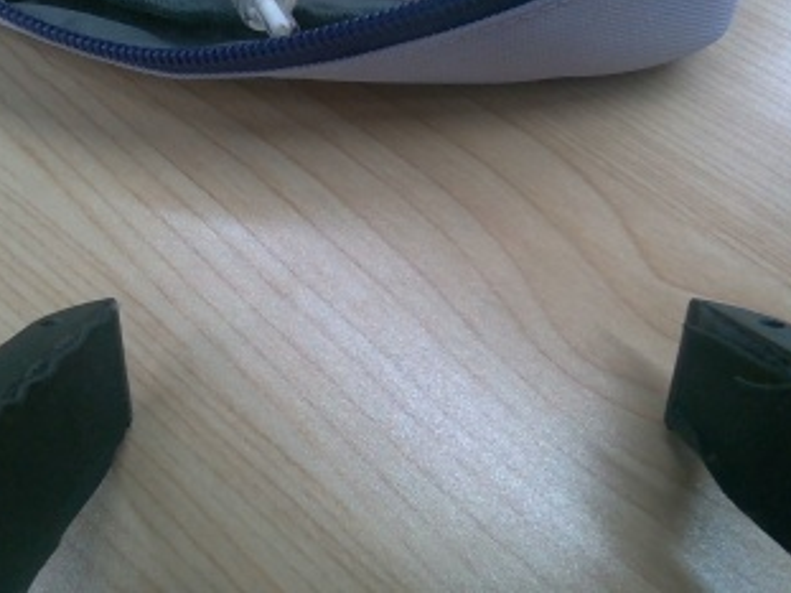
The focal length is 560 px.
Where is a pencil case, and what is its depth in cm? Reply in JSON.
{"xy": [489, 31], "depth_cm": 10.0}
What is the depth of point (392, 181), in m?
0.119
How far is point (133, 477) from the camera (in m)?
0.092
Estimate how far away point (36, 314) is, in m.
0.105
